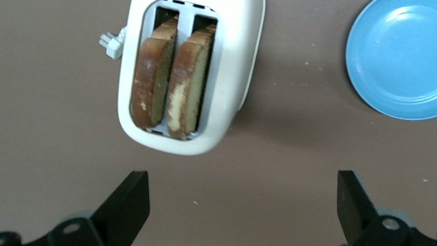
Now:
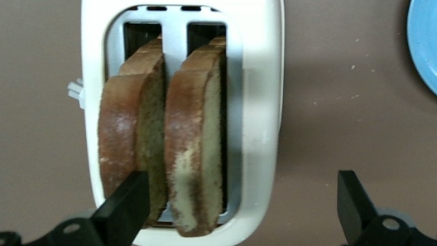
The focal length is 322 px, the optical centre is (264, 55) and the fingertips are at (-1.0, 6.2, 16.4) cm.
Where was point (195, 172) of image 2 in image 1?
[184, 97]
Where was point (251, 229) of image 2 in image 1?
[209, 146]
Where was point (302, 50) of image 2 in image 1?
[273, 44]
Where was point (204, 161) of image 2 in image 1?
[190, 95]
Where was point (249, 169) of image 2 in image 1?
[215, 108]
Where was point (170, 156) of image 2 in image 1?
[172, 86]
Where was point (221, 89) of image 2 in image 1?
[207, 58]
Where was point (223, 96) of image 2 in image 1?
[207, 62]
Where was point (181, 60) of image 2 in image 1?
[187, 36]
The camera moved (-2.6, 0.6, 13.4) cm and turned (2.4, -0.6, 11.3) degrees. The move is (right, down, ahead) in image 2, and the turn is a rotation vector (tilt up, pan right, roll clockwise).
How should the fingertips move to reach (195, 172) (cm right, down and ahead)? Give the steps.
Match in image 1: (184, 97)
Lens distortion: small
With the camera's turn undone = (184, 97) rotated by (-2.4, 0.6, -11.3) degrees = (198, 125)
Parallax in y = 125 - 172 = -47 px
Pixels from centre = 125 - 55 = 70 px
Depth = (focal length · move down - pixels from centre · move ahead) / parallax = (322 · 0.6 - 70 · 13.4) / (-47) = (193.2 - 938) / (-47) = -744.8 / (-47) = 15.8 cm
Right of the camera = (x - centre x) · depth / focal length = (195 - 264) · 15.8 / 322 = -3.4 cm
Down from the camera = (y - centre y) · depth / focal length = (172 - 55) · 15.8 / 322 = 5.7 cm
From the fingertips = (right, down, depth) - fingertips = (-3.4, 5.7, 15.8) - (-1.0, 6.2, 16.4) = (-2.4, -0.5, -0.6) cm
Would closing now pinch that exact spot? maybe
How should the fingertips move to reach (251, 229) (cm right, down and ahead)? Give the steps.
Match in image 1: (209, 146)
Lens distortion: small
With the camera's turn undone = (209, 146) rotated by (-2.4, 0.6, -11.3) degrees = (232, 169)
Parallax in y = 169 - 229 = -60 px
Pixels from centre = 169 - 55 = 114 px
Depth = (focal length · move down - pixels from centre · move ahead) / parallax = (322 · 0.6 - 114 · 13.4) / (-60) = (193.2 - 1527.6) / (-60) = -1334.4 / (-60) = 22.2 cm
Right of the camera = (x - centre x) · depth / focal length = (251 - 264) · 22.2 / 322 = -0.9 cm
Down from the camera = (y - centre y) · depth / focal length = (229 - 55) · 22.2 / 322 = 12.0 cm
From the fingertips = (right, down, depth) - fingertips = (-0.9, 12.0, 22.2) - (-1.0, 6.2, 16.4) = (0.1, 5.8, 5.8) cm
Would closing now pinch that exact spot? no
